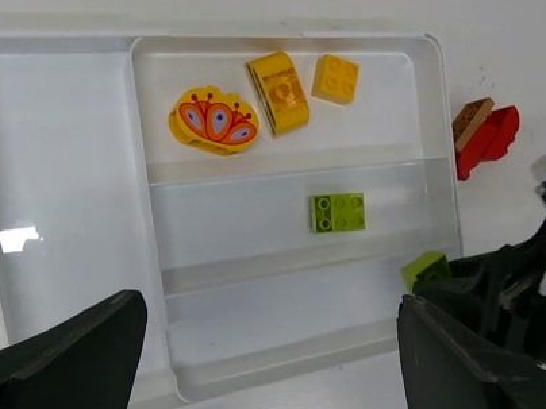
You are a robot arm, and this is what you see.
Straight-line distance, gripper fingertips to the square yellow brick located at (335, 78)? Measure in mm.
about 325 mm
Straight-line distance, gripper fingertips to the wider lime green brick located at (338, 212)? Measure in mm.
about 300 mm
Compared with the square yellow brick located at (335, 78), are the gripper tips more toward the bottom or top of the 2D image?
bottom
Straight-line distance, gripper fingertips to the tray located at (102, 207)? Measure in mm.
about 272 mm
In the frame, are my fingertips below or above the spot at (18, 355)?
above
